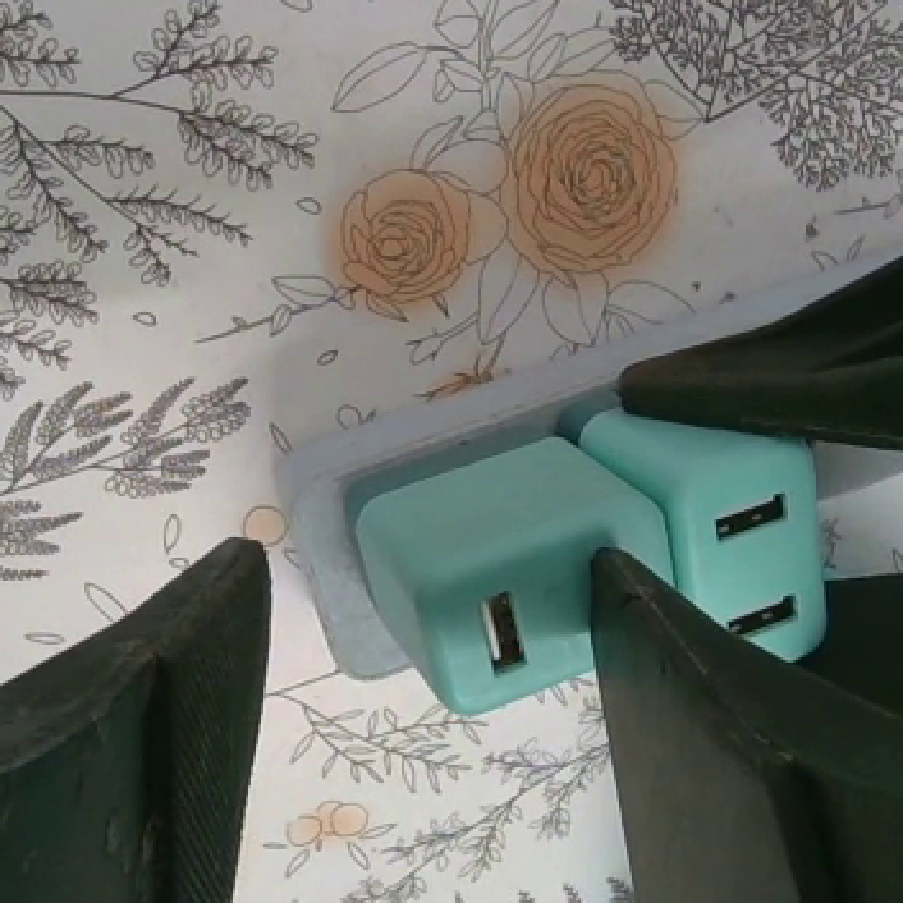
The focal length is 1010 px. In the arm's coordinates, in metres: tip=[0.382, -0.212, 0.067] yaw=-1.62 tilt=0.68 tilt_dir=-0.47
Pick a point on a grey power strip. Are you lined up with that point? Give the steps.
Grey power strip: at (328, 482)
Where the gripper would land if it went straight down: (426, 565)
Offset right in the picture ≈ -0.004 m
Offset up in the picture ≈ -0.002 m
Picture right, in the arm's axes = (cos(yaw), sin(yaw)) = (cos(-1.62), sin(-1.62)) = (-0.049, -0.999)
Picture up, in the arm's axes = (-sin(yaw), cos(yaw)) = (0.999, -0.049)
Move = offset right × picture right + offset up × picture up = -0.004 × (-0.049, -0.999) + (-0.002) × (0.999, -0.049) = (-0.002, 0.004) m
New position = tip + move = (0.382, -0.212) + (-0.002, 0.004) = (0.380, -0.208) m
Length of the move = √((-0.002)² + 0.004²) = 0.004 m
Lined up (within 0.02 m)? 0.004 < 0.02, so yes
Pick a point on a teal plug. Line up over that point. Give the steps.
Teal plug: at (474, 553)
Where the gripper would land if it went straight down: (426, 565)
Offset right in the picture ≈ 0.005 m
Offset up in the picture ≈ 0.003 m
Picture right, in the arm's axes = (cos(yaw), sin(yaw)) = (cos(-1.62), sin(-1.62)) = (-0.049, -0.999)
Picture up, in the arm's axes = (-sin(yaw), cos(yaw)) = (0.999, -0.049)
Move = offset right × picture right + offset up × picture up = 0.005 × (-0.049, -0.999) + 0.003 × (0.999, -0.049) = (0.003, -0.005) m
New position = tip + move = (0.382, -0.212) + (0.003, -0.005) = (0.385, -0.217) m
Length of the move = √(0.003² + (-0.005)²) = 0.006 m
Already lined up (within 0.02 m)? 0.006 < 0.02, so yes
